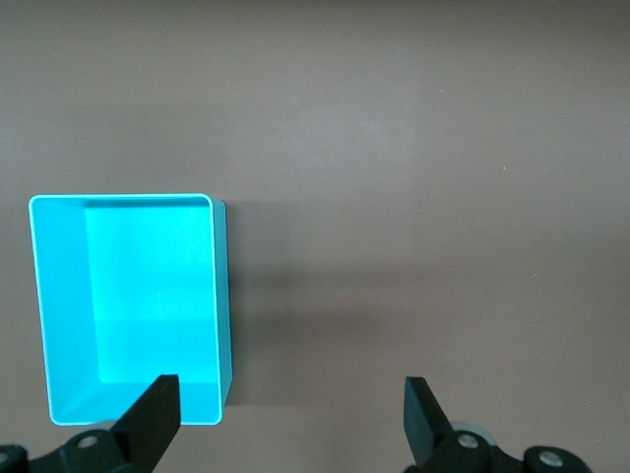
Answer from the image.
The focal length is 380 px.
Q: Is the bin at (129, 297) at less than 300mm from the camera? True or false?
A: False
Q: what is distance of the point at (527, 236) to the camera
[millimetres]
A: 599
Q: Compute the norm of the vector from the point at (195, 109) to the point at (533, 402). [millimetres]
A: 723
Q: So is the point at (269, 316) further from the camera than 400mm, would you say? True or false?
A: True
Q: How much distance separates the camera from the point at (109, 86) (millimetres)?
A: 575
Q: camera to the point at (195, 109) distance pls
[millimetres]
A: 579
